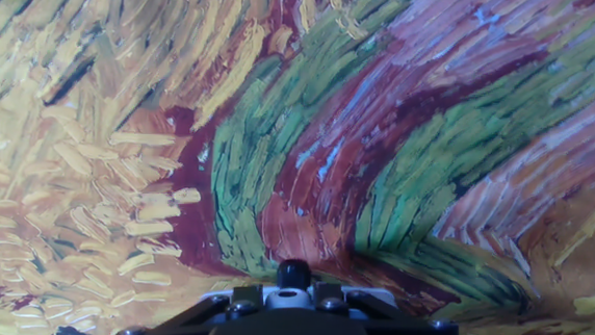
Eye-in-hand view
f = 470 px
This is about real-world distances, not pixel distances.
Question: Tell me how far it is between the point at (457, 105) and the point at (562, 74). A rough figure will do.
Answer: A straight line from the point at (457, 105) to the point at (562, 74) would be 92 millimeters long.

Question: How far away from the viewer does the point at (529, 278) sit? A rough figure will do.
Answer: The camera depth at the point at (529, 278) is 404 millimeters.

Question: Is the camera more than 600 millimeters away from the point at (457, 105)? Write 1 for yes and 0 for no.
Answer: 0

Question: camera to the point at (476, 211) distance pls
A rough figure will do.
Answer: The point at (476, 211) is at a depth of 405 millimeters.

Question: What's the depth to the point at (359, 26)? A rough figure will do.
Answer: The estimated depth of the point at (359, 26) from the camera is 406 millimeters.

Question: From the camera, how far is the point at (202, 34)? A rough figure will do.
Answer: As far as I can tell, the point at (202, 34) is 408 millimeters from the camera.

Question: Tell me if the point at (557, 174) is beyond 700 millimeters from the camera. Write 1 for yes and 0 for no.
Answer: 0

